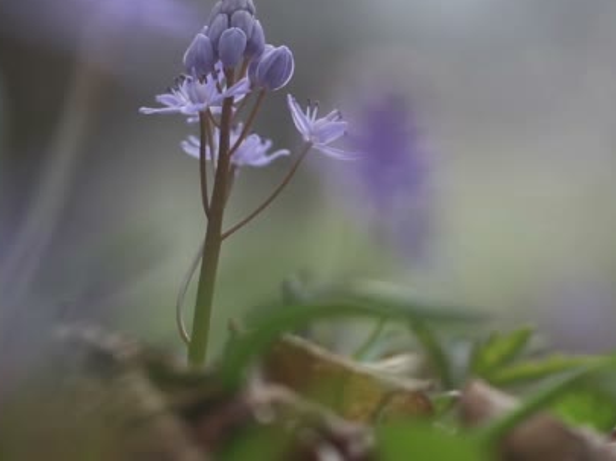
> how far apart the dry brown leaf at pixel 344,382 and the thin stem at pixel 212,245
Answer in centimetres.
4.9 centimeters
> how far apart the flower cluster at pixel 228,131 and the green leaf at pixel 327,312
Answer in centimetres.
5.4 centimeters
